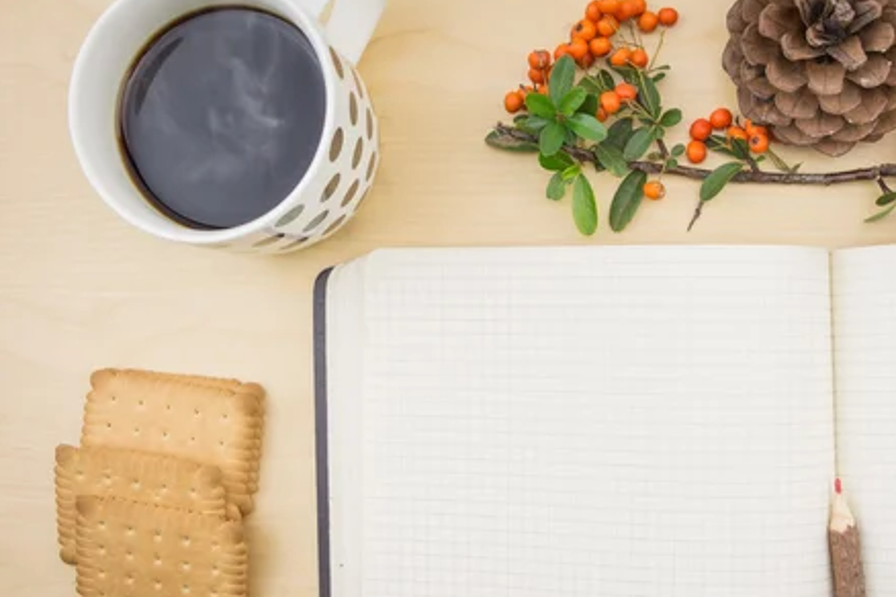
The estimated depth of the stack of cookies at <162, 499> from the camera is 39.7 cm.
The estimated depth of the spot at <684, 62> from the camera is 40.1 cm.
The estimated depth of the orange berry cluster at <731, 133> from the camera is 39.4 cm.
